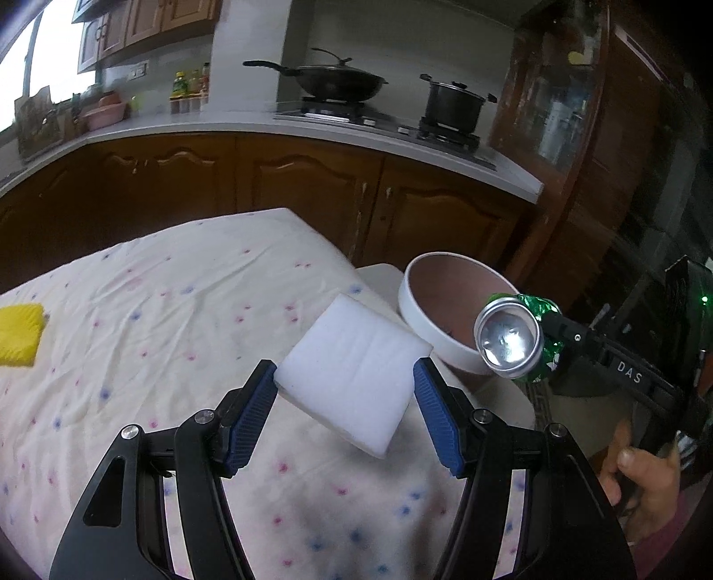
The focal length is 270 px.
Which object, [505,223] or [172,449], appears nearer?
[172,449]

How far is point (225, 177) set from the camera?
767mm

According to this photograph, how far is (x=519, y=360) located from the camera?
142 millimetres

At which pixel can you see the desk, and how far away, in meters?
[146, 321], 0.241 meters

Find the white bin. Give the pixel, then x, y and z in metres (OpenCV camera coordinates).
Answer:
(427, 327), at (0.089, 0.036, 0.280)

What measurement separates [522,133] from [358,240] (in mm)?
815

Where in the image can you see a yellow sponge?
[18, 332]

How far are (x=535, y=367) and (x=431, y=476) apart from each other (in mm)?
116

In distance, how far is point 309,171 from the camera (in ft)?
2.372

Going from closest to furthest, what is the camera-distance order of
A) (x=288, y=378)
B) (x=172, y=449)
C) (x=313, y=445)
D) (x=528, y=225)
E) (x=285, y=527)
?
(x=172, y=449) → (x=288, y=378) → (x=285, y=527) → (x=313, y=445) → (x=528, y=225)

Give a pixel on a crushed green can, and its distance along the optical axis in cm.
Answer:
(513, 336), 15.1 cm

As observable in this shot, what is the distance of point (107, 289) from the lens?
0.258 metres

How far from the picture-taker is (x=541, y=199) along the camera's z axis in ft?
2.046

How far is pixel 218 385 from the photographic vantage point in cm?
21.1

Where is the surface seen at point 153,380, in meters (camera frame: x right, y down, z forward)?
(-0.172, 0.079, 0.197)

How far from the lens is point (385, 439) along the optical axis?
0.096 metres

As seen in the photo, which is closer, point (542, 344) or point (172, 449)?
point (172, 449)

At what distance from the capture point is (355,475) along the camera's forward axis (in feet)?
0.572

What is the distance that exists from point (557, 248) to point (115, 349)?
3.066 ft

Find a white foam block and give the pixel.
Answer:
(352, 372)

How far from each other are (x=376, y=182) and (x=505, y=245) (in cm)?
44.9

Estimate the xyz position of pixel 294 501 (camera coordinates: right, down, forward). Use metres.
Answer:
(-0.035, 0.147, 0.153)
